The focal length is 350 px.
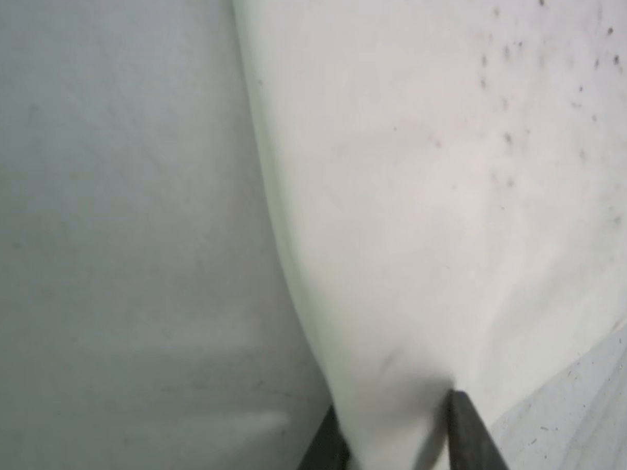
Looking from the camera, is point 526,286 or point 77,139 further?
point 526,286

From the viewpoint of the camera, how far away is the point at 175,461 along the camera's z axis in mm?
86

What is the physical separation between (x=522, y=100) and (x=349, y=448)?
0.307ft

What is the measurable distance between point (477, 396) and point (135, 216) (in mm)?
100

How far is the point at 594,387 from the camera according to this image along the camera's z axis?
14.5cm

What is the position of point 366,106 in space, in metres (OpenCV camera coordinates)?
(0.011, -0.024, 0.069)

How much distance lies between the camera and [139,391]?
82 mm

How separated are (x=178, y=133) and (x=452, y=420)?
8.2cm

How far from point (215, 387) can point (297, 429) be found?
0.080 ft

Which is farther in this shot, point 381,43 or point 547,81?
point 547,81

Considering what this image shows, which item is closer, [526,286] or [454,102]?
[454,102]

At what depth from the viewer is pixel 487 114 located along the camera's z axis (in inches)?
3.12

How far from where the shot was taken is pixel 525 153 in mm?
86

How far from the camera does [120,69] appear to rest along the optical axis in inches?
2.82

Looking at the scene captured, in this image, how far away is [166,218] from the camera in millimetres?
78

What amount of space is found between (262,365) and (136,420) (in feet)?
0.08

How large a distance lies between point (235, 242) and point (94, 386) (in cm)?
3.5

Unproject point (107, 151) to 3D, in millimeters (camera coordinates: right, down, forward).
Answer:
(-36, -15, 73)

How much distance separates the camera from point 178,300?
0.08 m

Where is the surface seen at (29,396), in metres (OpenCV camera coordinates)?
(-0.048, 0.026, 0.076)

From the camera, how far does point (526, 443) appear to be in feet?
0.42
